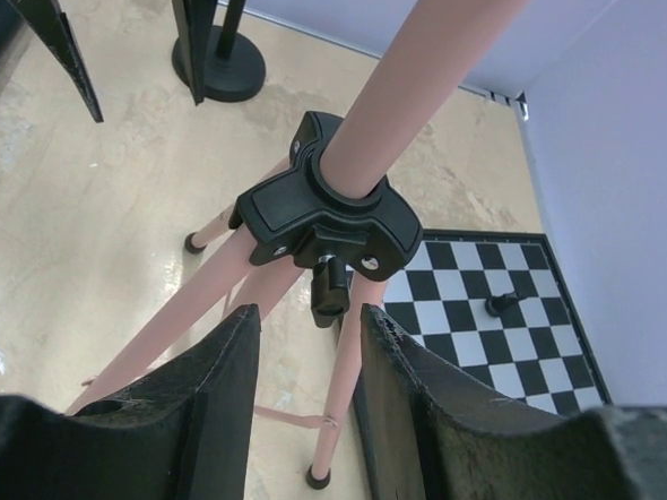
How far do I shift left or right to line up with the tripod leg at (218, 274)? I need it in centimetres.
I'd say 3.1 centimetres left.
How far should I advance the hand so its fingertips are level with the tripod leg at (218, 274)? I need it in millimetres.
Close to 30 millimetres.
